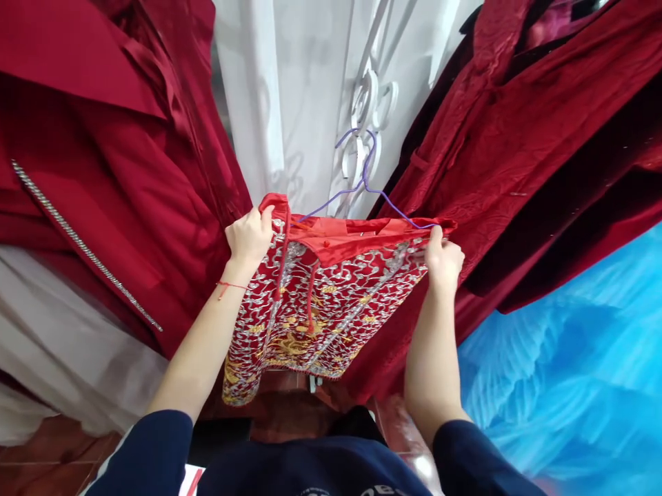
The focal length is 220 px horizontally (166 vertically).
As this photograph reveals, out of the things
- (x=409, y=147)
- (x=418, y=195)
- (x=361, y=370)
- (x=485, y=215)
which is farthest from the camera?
(x=361, y=370)

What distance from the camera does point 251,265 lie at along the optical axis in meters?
0.32

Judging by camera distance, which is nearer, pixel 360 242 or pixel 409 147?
pixel 360 242

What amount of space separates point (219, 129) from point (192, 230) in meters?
0.28

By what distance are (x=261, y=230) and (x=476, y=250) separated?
39.1 cm

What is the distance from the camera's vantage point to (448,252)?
1.208 ft

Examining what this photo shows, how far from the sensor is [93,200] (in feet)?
1.00

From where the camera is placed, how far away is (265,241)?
0.33 meters

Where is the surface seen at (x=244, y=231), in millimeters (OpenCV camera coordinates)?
(-125, -31, 301)

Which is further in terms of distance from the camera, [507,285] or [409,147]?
[409,147]

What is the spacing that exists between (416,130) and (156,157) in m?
0.56

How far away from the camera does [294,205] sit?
0.78m

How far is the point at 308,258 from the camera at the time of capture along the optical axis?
388mm

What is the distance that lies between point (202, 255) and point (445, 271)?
46.8 cm

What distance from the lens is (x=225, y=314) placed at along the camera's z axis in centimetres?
29.3

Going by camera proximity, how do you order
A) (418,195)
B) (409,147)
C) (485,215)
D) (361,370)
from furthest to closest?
1. (361,370)
2. (409,147)
3. (418,195)
4. (485,215)

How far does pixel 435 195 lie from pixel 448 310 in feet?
0.97

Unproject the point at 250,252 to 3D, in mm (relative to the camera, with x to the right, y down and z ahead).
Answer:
(-120, 9, 312)

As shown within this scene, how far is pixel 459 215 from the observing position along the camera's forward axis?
425mm

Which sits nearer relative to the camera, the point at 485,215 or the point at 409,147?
the point at 485,215

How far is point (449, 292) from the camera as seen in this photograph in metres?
0.34

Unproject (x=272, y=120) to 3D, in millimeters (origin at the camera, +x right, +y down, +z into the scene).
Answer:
(-145, -418, 525)

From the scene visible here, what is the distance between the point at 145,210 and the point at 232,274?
213 millimetres
